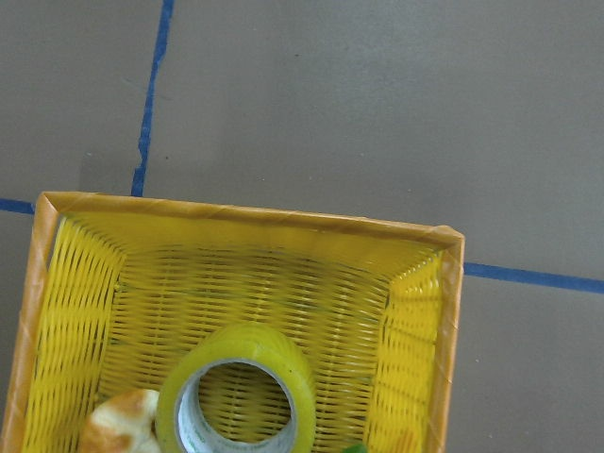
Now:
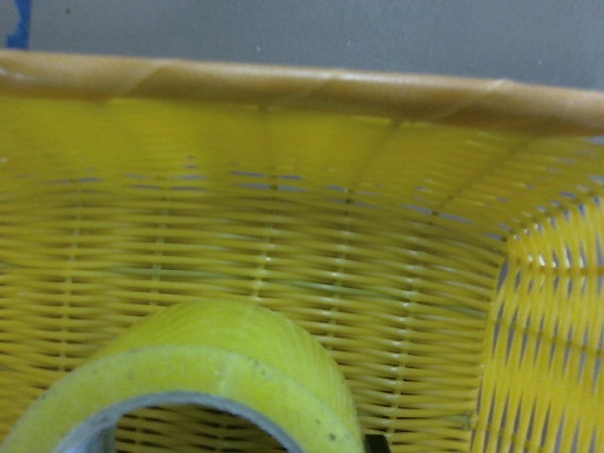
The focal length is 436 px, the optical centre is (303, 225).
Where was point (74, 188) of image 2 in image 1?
[168, 249]
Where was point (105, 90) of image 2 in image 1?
[198, 215]
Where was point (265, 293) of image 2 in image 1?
[264, 306]
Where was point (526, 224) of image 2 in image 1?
[395, 274]
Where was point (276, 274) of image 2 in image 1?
[270, 296]
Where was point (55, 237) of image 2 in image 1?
[156, 274]
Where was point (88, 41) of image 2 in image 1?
[177, 172]
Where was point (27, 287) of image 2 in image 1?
[141, 299]
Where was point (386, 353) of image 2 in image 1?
[327, 341]
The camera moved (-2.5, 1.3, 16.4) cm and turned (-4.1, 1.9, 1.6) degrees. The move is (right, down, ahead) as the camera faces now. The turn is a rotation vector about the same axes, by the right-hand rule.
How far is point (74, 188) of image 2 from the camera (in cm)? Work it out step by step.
Same point in image 1: (168, 249)
Lens distortion: small
Without the rotation = (168, 249) rotated by (4.1, -1.9, -1.6) degrees = (153, 222)
Disparity in x = 153 − 74 = 79 px
Pixels from centre = 153 − 303 = -150 px
Depth = (focal length × move right − pixels from centre × move ahead) / disparity = (436 × (-2.5) − (-150) × 16.4) / 79 = (-1090 − (-2460)) / 79 = 1370 / 79 = 17.3 cm
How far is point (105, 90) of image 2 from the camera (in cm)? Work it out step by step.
Same point in image 1: (198, 215)
Lens distortion: small
Without the rotation = (198, 215) rotated by (4.1, -1.9, -1.6) degrees = (181, 187)
Disparity in y = 187 − 90 = 97 px
Pixels from centre = 187 − 225 = -38 px
Depth = (focal length × move down − pixels from centre × move ahead) / disparity = (436 × 1.3 − (-38) × 16.4) / 97 = (566.8 − (-623.2)) / 97 = 1190 / 97 = 12.3 cm
